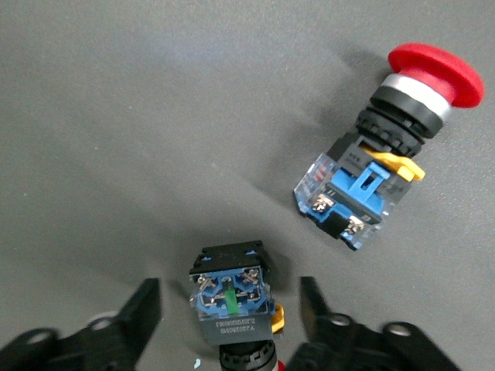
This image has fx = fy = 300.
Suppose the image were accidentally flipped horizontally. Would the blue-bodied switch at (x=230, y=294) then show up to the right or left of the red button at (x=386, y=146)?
right
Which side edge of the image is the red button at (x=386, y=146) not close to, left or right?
left
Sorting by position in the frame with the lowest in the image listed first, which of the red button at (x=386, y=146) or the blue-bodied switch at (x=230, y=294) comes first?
the blue-bodied switch
